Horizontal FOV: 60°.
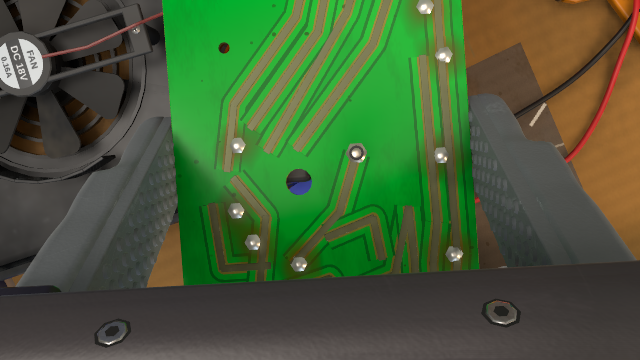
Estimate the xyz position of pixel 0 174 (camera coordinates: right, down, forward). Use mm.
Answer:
(-185, -3, 319)

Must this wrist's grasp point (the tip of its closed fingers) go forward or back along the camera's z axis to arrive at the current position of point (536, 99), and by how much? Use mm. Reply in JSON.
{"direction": "forward", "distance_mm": 160}

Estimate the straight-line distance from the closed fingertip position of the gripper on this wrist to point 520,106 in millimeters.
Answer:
201

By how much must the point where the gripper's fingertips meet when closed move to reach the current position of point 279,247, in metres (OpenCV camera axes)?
(-0.012, 0.032, -0.010)

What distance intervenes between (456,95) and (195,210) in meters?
0.078

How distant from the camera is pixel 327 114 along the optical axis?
152 millimetres

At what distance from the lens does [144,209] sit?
130mm

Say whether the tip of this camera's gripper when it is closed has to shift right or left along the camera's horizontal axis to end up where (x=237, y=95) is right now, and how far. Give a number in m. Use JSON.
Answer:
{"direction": "left", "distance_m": 0.023}

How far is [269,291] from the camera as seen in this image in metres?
0.077

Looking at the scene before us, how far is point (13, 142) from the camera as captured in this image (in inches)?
13.36

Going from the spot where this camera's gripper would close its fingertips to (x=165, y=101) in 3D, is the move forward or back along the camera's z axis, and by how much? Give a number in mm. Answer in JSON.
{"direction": "forward", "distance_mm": 165}

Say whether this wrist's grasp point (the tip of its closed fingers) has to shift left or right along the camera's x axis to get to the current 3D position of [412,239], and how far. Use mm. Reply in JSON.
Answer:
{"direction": "right", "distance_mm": 25}

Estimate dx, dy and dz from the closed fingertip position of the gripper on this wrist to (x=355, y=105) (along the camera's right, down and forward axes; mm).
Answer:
(9, -7, -12)

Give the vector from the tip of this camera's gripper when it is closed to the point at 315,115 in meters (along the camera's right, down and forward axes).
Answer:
(-0.002, -0.005, -0.012)

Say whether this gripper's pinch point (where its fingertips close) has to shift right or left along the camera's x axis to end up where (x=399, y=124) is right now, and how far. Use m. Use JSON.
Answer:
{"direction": "right", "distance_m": 0.021}

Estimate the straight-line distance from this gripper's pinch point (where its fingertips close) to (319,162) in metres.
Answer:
0.014

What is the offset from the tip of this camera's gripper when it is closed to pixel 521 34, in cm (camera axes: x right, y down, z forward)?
(11.7, -7.1, 15.7)

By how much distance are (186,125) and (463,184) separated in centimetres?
7.8

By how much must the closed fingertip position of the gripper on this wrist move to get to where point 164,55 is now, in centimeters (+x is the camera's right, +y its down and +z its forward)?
(-9.2, -6.0, 16.2)

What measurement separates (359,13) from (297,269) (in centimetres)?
7.2
